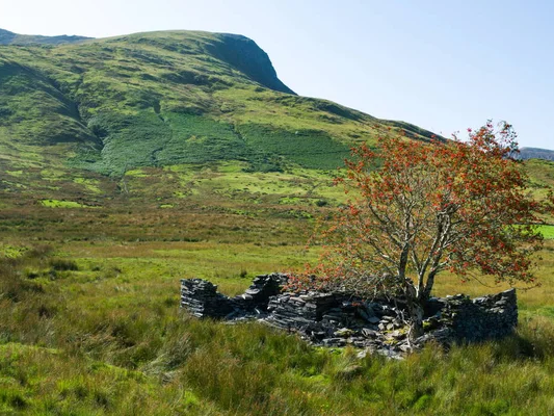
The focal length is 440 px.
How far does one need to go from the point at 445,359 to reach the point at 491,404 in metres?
2.21

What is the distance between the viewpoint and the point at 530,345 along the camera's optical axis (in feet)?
41.9

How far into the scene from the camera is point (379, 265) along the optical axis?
47.7 feet

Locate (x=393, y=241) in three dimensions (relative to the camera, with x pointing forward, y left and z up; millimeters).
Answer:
(14458, -3782, -1101)

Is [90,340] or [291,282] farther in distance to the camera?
[291,282]

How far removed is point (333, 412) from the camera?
8051 millimetres

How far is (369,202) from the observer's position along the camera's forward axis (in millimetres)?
13975

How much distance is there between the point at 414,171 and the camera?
1429 centimetres

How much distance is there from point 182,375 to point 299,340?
4652 mm

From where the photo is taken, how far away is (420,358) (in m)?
11.0

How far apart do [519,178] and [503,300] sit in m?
4.05

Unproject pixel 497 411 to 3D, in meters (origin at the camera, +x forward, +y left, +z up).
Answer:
(9.01, -4.44, -4.10)

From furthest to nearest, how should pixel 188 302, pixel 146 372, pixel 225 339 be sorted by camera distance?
pixel 188 302, pixel 225 339, pixel 146 372

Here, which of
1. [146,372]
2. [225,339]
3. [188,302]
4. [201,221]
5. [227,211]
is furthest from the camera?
[227,211]

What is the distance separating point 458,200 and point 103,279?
18143 mm

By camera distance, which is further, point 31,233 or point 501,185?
point 31,233

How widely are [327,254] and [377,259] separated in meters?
1.63

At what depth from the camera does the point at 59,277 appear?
73.2 ft

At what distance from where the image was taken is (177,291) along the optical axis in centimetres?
2064

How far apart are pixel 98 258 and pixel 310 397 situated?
24.8 m

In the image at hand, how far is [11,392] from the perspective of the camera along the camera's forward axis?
22.4 ft

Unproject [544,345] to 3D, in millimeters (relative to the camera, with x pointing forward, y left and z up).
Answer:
(12652, -7535, -3889)

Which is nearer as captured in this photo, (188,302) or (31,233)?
(188,302)
